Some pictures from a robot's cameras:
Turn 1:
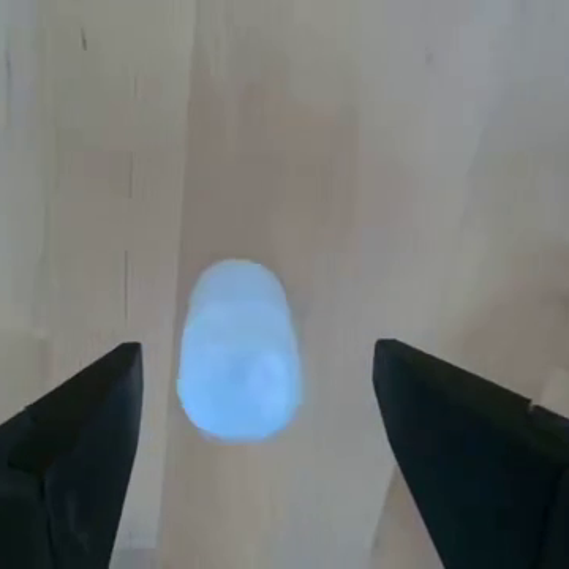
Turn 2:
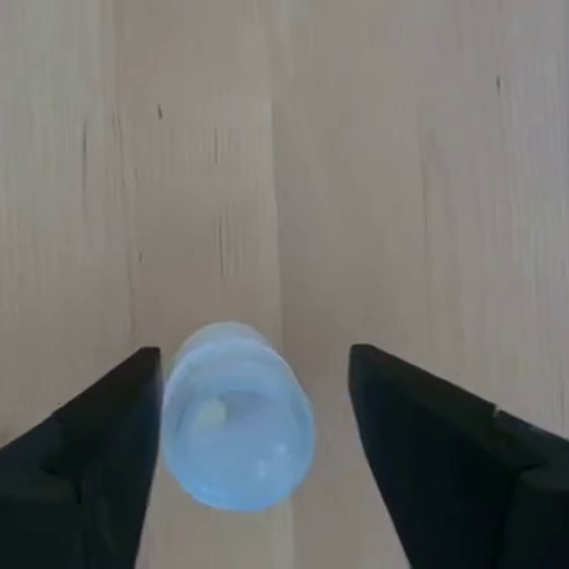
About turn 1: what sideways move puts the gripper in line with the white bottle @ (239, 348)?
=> left 3mm
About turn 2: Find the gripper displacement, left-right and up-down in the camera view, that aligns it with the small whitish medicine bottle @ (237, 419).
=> left 4mm, then down 15mm
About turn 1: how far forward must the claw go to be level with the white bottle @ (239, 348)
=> ~19mm
